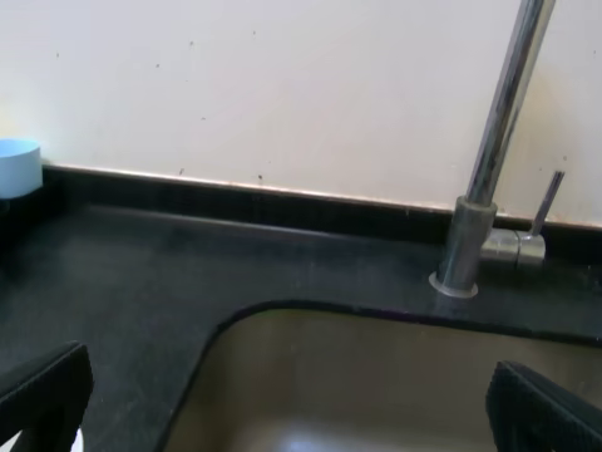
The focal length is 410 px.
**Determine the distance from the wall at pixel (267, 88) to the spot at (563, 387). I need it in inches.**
16.4

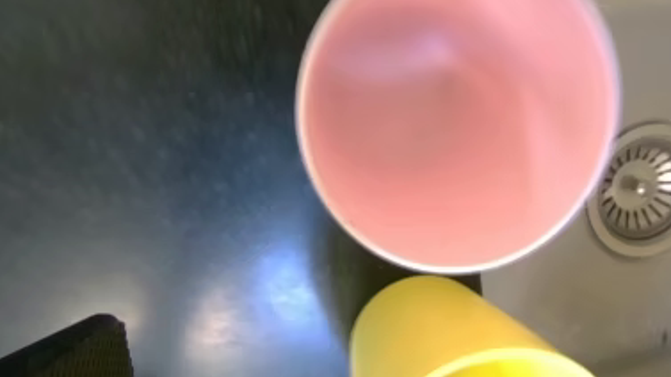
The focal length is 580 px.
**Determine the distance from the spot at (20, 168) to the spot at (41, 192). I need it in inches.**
0.4

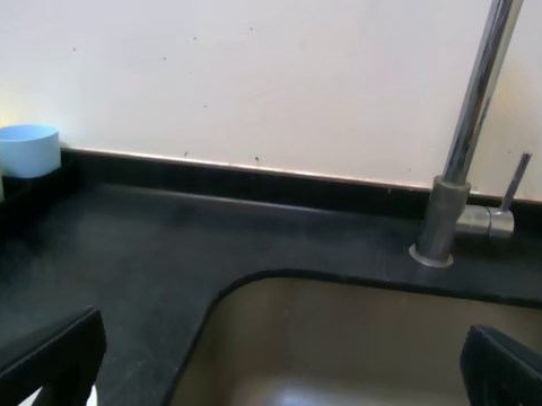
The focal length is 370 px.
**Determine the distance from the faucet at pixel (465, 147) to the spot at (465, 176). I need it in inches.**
1.3

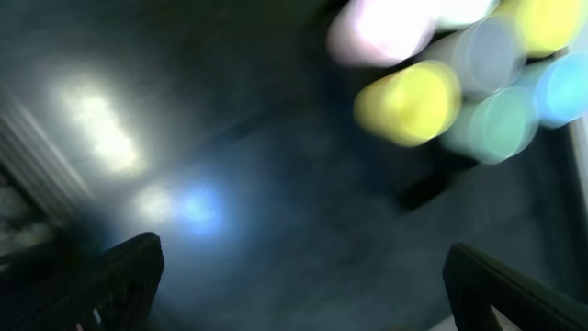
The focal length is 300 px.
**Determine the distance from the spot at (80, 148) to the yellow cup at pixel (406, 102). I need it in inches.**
12.7

